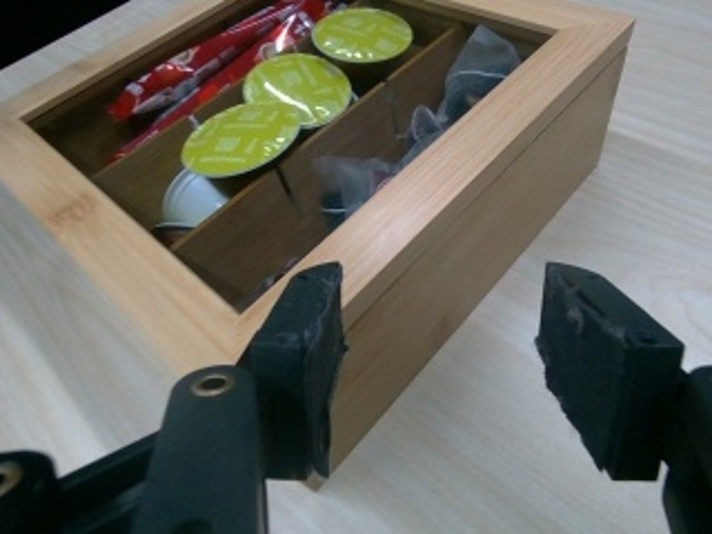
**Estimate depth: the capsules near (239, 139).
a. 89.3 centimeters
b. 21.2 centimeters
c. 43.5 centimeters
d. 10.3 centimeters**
b

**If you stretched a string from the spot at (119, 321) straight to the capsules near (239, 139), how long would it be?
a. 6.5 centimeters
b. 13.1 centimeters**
b

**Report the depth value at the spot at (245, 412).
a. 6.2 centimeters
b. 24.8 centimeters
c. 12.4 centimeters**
a

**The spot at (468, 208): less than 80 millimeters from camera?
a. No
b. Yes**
a

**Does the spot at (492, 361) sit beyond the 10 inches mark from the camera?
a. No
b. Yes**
a

